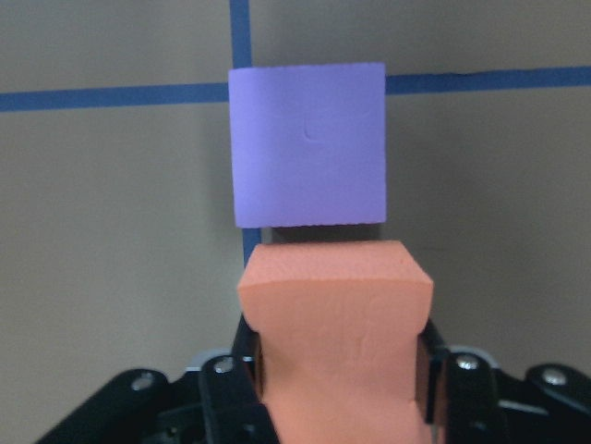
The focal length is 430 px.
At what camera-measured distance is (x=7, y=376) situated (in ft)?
0.807

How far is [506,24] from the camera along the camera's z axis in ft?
0.712

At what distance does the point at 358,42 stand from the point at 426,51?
1.36 inches

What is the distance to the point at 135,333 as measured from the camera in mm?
241

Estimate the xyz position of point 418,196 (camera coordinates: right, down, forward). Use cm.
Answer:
(6.1, -1.3, 22.8)

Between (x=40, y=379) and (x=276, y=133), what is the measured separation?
20.4 cm

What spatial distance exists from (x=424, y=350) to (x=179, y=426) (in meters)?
0.069

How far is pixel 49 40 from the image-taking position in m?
0.224

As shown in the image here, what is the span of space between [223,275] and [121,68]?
121 millimetres

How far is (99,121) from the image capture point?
22.8 cm

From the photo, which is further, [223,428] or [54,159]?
[54,159]

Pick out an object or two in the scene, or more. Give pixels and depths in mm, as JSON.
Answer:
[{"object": "purple block", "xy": [309, 143], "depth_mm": 164}, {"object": "orange block", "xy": [337, 323], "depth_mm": 131}]

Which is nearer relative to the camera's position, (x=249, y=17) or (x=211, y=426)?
(x=211, y=426)

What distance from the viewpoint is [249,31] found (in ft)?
0.724

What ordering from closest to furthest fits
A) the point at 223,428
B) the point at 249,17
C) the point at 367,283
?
the point at 223,428 < the point at 367,283 < the point at 249,17

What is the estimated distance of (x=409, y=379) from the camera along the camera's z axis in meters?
0.134

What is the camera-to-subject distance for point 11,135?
0.230 meters

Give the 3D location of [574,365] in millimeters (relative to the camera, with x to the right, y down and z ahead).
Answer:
(149, 80, 236)
